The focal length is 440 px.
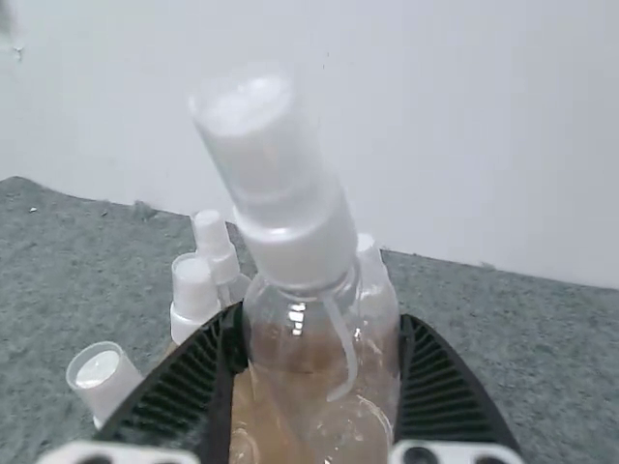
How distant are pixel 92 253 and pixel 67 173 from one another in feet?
0.56

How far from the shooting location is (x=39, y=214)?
0.56 meters

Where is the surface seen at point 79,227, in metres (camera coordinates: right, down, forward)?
(-0.270, -0.003, 0.527)

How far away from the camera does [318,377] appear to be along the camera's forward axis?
0.11m

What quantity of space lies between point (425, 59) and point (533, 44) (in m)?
0.08

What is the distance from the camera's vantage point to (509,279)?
1.311 feet

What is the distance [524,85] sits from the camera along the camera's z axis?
0.34 metres

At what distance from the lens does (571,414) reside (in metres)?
0.29

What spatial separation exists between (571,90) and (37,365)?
1.524 ft

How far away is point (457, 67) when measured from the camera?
1.148 feet

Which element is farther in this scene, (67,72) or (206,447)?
(67,72)

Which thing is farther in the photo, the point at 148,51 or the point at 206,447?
the point at 148,51

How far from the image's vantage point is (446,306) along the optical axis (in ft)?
1.24

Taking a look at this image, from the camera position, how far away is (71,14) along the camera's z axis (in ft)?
1.44

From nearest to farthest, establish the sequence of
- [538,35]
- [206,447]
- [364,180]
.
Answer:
[206,447], [538,35], [364,180]

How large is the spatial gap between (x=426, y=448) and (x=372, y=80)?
34.7cm

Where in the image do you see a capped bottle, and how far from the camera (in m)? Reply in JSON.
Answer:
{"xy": [300, 280], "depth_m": 0.100}

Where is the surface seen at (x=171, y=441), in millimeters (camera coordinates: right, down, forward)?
(-25, 39, 81)
